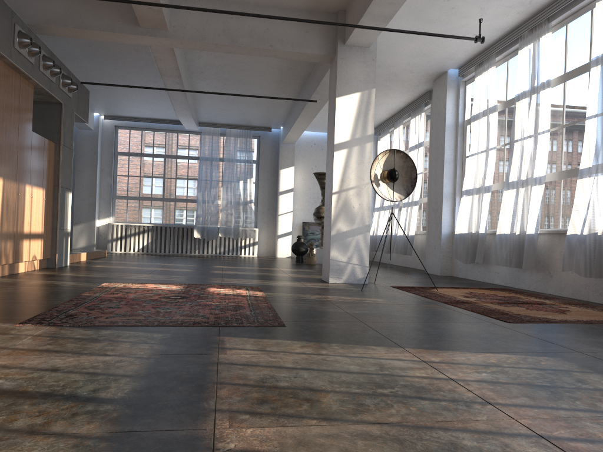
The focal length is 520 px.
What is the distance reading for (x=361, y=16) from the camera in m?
6.63

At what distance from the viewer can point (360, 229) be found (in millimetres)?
7644

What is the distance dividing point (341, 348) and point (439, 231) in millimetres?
7496

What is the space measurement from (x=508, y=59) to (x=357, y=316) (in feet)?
20.2

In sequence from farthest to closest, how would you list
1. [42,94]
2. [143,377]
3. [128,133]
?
[128,133]
[42,94]
[143,377]

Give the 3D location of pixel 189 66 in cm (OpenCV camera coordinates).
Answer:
(-268, -341, 1041)

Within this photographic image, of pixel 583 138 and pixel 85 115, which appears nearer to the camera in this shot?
pixel 583 138

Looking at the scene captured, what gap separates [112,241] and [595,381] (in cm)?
1494

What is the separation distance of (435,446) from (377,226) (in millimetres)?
13073

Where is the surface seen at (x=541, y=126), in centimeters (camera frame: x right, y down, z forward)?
(306, -156, 734)

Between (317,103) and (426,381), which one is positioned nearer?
(426,381)

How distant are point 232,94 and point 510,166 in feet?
17.5

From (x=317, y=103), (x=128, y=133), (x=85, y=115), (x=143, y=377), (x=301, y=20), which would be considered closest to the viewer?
(x=143, y=377)

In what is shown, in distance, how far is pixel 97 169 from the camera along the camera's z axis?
1500 centimetres

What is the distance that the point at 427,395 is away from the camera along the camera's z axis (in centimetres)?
222

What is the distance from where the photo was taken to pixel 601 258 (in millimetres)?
5809

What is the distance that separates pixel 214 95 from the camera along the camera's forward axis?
12514 millimetres

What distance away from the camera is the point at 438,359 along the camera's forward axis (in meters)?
2.91

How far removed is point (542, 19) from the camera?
731cm

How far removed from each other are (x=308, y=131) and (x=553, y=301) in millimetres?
11451

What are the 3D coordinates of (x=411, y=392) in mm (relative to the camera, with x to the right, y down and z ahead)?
(380, 670, 2255)

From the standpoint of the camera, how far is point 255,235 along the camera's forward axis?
601 inches

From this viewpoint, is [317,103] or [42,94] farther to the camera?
[317,103]
